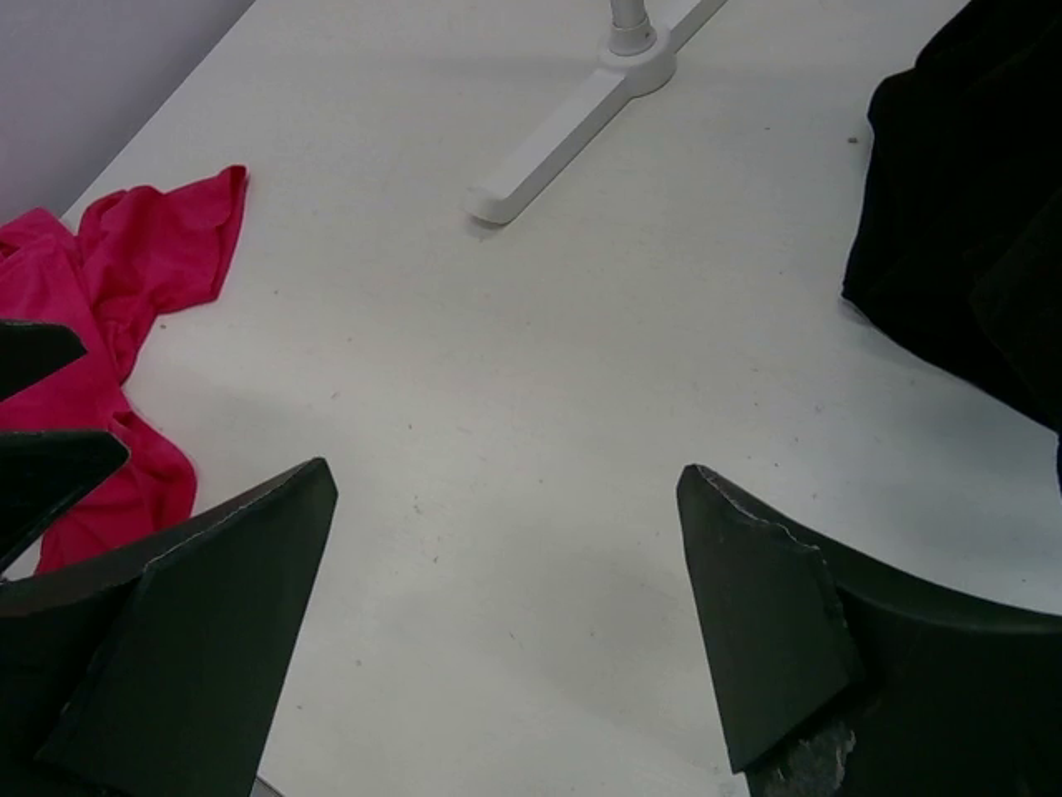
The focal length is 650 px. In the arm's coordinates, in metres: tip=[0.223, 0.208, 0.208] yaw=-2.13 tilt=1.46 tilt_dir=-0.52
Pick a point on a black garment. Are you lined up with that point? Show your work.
Black garment: at (956, 253)
Spot straight below the gripper: (641, 653)
Offset right in the image ≈ 0.163 m
Offset up in the image ≈ 0.143 m
Image right, in the arm's axes = (cos(yaw), sin(yaw)) = (cos(-2.13), sin(-2.13)) = (-0.531, -0.848)
Image up, in the arm's axes = (-sin(yaw), cos(yaw)) = (0.848, -0.531)
Move = offset right × image right + offset up × image up = 0.163 × (-0.531, -0.848) + 0.143 × (0.848, -0.531) = (0.035, -0.214) m
New position = tip + move = (0.223, 0.208) + (0.035, -0.214) = (0.258, -0.006) m
Length of the move = √(0.035² + (-0.214)²) = 0.217 m
Lined up (within 0.02 m)? 0.217 ≥ 0.02, so no
